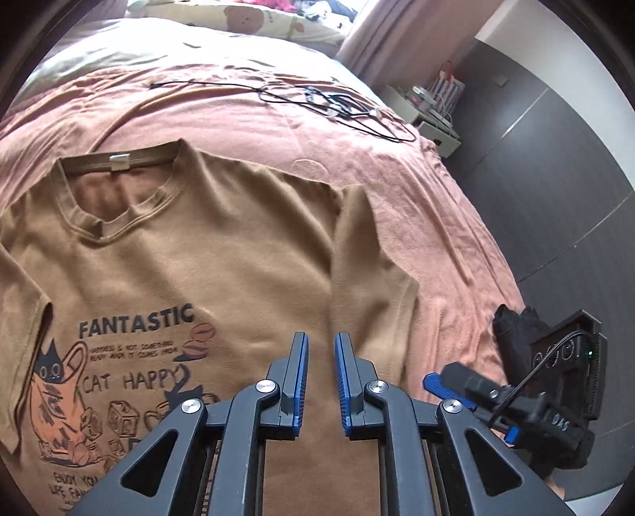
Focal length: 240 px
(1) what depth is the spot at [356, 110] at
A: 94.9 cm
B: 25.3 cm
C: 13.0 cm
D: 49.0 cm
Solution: D
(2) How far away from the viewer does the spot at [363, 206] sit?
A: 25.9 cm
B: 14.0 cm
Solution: A
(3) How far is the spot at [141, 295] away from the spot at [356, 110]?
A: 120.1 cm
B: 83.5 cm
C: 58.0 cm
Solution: C
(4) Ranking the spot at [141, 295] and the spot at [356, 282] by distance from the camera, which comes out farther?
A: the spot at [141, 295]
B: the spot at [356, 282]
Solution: B
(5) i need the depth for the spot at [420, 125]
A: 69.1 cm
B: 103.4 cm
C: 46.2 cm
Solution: B
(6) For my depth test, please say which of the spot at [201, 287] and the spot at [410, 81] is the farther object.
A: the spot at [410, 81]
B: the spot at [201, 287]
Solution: A
